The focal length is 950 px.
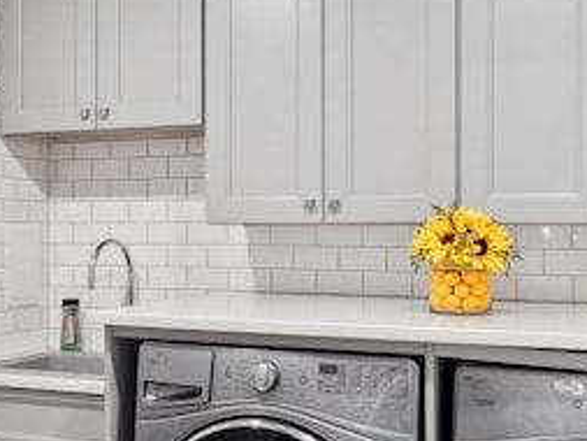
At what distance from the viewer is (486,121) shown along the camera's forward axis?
2.74 m

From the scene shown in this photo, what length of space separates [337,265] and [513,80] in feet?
2.92

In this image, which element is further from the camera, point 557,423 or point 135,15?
point 135,15

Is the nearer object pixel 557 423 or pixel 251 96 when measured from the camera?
pixel 557 423

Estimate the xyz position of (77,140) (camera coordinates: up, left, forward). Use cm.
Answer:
(31, 82, 355)

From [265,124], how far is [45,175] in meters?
1.07

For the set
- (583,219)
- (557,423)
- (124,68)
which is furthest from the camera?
(124,68)

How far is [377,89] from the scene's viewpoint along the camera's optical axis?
285 cm

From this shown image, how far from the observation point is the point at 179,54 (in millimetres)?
3075

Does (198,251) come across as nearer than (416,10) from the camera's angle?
No

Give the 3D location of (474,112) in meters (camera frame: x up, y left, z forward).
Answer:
(0.30, -0.50, 2.75)

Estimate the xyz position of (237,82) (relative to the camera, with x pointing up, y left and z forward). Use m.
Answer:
(0.44, 0.18, 3.00)

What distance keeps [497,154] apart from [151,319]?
1072 mm

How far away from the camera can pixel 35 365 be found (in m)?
3.30

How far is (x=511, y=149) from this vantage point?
273 cm

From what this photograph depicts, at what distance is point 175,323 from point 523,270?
1191 millimetres

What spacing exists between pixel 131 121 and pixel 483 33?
1.17 meters

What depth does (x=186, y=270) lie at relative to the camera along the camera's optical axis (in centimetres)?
341

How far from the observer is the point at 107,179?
11.5 feet

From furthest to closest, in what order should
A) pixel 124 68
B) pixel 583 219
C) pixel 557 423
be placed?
pixel 124 68, pixel 583 219, pixel 557 423

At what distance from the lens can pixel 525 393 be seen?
85.5 inches

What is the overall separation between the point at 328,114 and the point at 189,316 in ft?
2.65

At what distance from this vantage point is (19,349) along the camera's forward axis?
3418 mm
